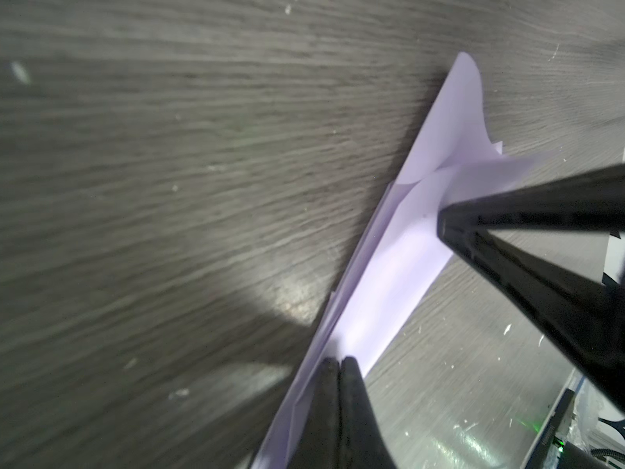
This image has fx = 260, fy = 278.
Along the viewing direction, how far away is the paper at (391, 284)?
(A) 5 centimetres (B) 11 centimetres
B
camera to the surface at (356, 293) distance pls
(A) 4 centimetres (B) 10 centimetres (C) 6 centimetres
B
What is the direct line distance between the paper at (391, 284) and the surface at (376, 398)?
(A) 10 centimetres (B) 5 centimetres
B
Find the real distance, not the image one, between the surface at (608, 225) and the surface at (331, 126).
(A) 35 centimetres (B) 8 centimetres (C) 17 centimetres
B
Looking from the camera, how much further away is the surface at (598, 71) than the surface at (220, 34)?
(A) 15 centimetres (B) 8 centimetres (C) 4 centimetres
A
For the log: distance between the surface at (356, 293) and the surface at (220, 34)?
(A) 8 centimetres (B) 14 centimetres
A
